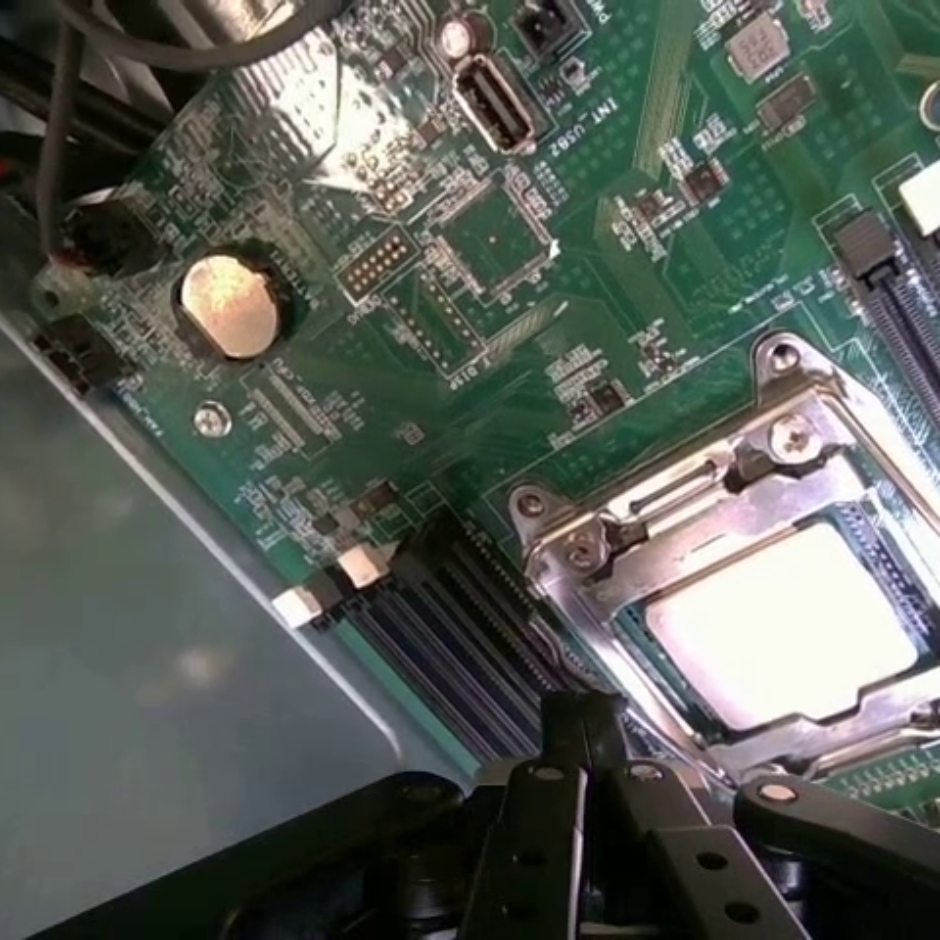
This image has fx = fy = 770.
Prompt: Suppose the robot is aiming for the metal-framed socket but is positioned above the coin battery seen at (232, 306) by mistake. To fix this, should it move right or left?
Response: Right.

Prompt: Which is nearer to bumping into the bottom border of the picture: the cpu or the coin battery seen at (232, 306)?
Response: The cpu.

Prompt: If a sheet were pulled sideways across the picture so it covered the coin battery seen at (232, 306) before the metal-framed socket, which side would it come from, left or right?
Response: Left.

